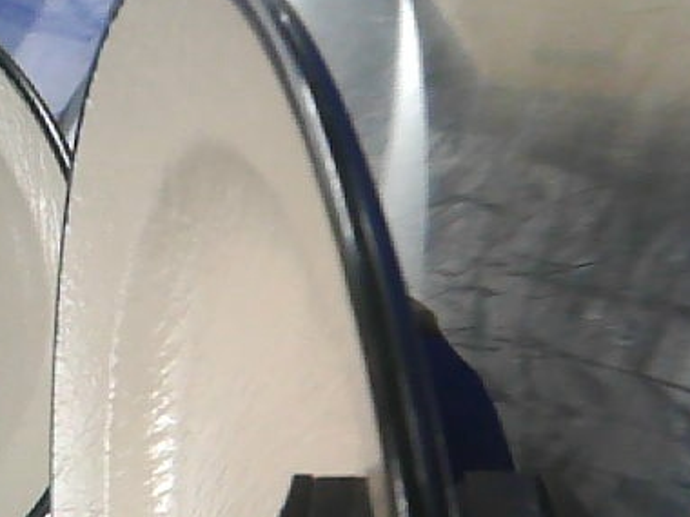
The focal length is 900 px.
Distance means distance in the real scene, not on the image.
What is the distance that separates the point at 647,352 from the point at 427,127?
14.8 cm

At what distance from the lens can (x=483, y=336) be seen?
0.33m

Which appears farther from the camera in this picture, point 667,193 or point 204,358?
point 667,193

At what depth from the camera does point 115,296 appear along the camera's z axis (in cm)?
23.4

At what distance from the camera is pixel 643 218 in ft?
1.02

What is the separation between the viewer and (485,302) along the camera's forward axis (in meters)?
0.33

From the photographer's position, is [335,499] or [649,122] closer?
[335,499]

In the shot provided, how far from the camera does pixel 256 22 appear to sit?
0.12 metres

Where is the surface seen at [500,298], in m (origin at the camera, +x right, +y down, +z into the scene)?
(0.058, 0.015, 0.329)

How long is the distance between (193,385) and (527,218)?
0.17 m

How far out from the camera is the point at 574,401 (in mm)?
295

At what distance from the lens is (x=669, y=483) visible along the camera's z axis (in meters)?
0.27

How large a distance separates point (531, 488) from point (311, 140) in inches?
1.92

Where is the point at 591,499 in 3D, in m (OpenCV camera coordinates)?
(0.078, 0.077, 0.279)

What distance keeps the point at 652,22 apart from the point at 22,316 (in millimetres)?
254

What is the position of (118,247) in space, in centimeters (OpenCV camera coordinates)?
(-5.6, -0.3, 22.9)

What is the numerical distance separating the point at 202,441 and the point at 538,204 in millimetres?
176

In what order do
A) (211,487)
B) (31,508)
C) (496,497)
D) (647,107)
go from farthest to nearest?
(647,107) > (31,508) > (211,487) > (496,497)

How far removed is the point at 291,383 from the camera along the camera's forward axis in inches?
6.69

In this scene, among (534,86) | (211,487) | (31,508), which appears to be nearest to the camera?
(211,487)

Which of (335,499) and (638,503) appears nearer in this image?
(335,499)

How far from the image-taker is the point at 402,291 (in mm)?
100

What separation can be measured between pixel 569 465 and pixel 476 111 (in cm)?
15.9
